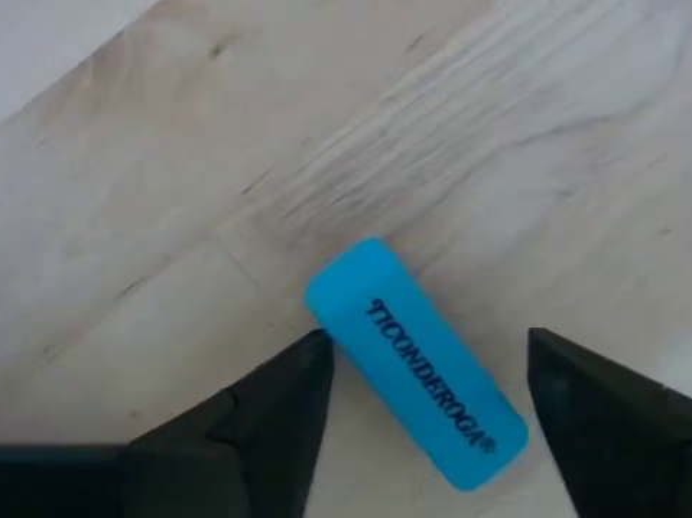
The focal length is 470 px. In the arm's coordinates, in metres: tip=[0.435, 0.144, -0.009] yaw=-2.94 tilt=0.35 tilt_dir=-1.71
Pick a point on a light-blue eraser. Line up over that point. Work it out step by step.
Light-blue eraser: at (413, 387)
Spot straight below the gripper: (425, 344)
Offset right in the picture: about -0.006 m
Offset up in the picture: about -0.004 m
Picture right, in the arm's axes = (cos(yaw), sin(yaw)) = (cos(-2.94), sin(-2.94)) = (-0.980, -0.200)
Picture up, in the arm's axes = (-sin(yaw), cos(yaw)) = (0.200, -0.980)
Move = offset right * picture right + offset up * picture up = -0.006 * (-0.980, -0.200) + (-0.004) * (0.200, -0.980) = (0.005, 0.005) m
Goal = tip + move = (0.435, 0.144) + (0.005, 0.005) = (0.440, 0.149) m
Length of the move = sqrt(0.005^2 + 0.005^2) = 0.007 m
Lined up before the move (within 0.02 m)? 0.007 < 0.02, so yes
